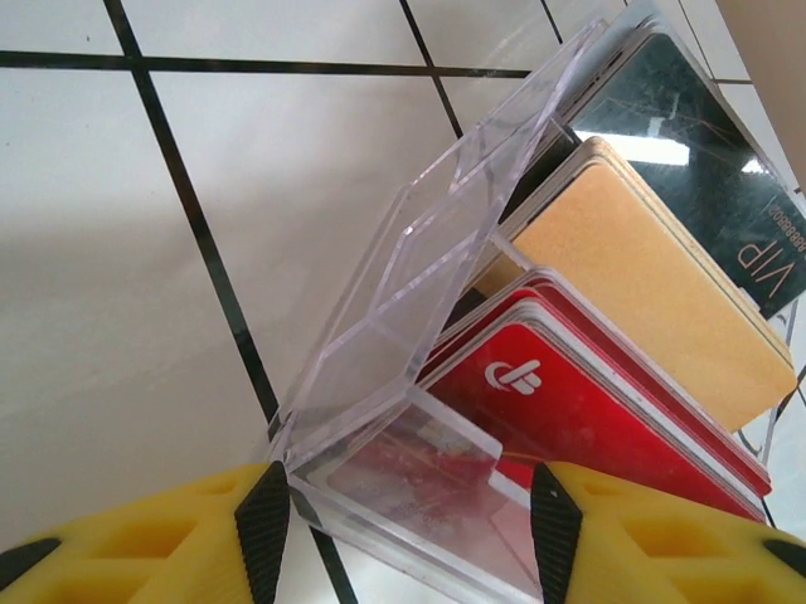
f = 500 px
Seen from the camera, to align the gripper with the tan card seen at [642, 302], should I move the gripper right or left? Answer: Right.
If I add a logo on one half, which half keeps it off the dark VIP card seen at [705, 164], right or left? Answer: Left.
